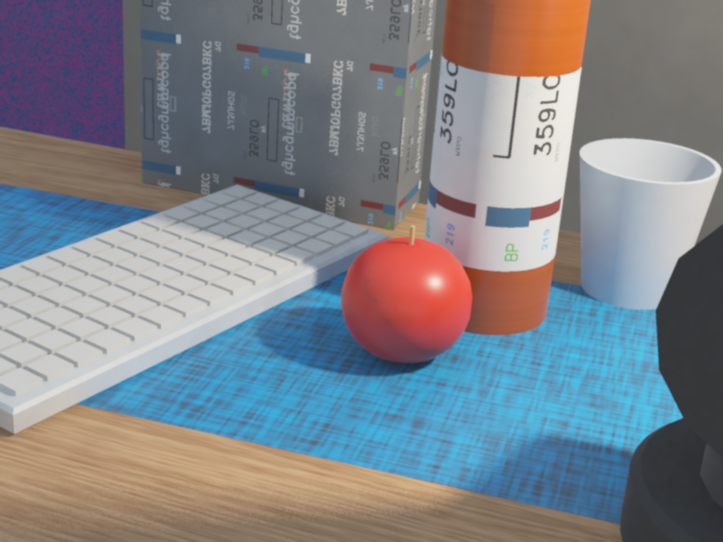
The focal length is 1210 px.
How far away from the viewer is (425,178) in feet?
4.012

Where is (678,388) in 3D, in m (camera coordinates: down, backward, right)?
(0.044, -0.450, 0.119)

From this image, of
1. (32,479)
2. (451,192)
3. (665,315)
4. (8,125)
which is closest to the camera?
(665,315)

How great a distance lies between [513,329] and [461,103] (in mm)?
134

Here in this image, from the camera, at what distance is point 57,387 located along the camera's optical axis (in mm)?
573

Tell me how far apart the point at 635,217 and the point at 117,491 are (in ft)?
1.117

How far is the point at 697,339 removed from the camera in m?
0.439

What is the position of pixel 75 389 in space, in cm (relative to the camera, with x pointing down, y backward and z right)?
(5.7, -58.0, -13.8)

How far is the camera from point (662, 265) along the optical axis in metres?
0.713

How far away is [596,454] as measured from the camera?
22.64 inches

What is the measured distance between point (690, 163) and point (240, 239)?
0.923 ft

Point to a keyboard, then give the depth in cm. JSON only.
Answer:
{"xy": [156, 293], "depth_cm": 66.7}

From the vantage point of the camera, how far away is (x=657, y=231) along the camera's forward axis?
27.52 inches

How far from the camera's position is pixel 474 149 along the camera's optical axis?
2.113 ft

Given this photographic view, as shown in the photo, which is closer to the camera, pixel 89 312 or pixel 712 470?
pixel 712 470

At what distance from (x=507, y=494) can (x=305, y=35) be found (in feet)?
1.217

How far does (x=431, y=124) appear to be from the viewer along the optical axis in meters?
1.199

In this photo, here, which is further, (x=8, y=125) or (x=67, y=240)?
(x=8, y=125)
